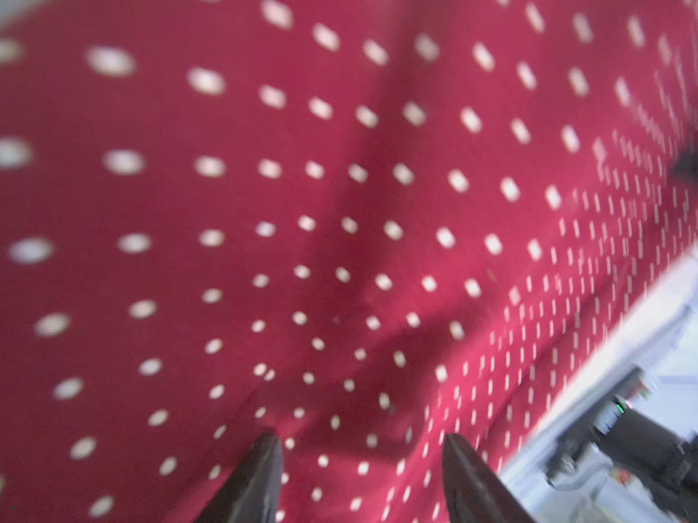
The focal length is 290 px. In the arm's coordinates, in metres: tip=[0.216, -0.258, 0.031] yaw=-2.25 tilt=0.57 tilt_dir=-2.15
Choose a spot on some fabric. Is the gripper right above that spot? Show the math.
Fabric: at (327, 222)
Where the gripper would land: (322, 395)
Offset right in the picture ≈ 0.006 m
Offset up in the picture ≈ 0.061 m
Picture right, in the arm's axes = (cos(yaw), sin(yaw)) = (cos(-2.25), sin(-2.25)) = (-0.628, -0.778)
Picture up, in the arm's axes = (-sin(yaw), cos(yaw)) = (0.778, -0.628)
Move = offset right · picture right + offset up · picture up = 0.006 · (-0.628, -0.778) + 0.061 · (0.778, -0.628) = (0.044, -0.043) m
New position = tip + move = (0.216, -0.258) + (0.044, -0.043) = (0.260, -0.301) m
Length of the move = √(0.044² + (-0.043)²) = 0.062 m
Lined up (within 0.02 m)? 0.062 ≥ 0.02, so no
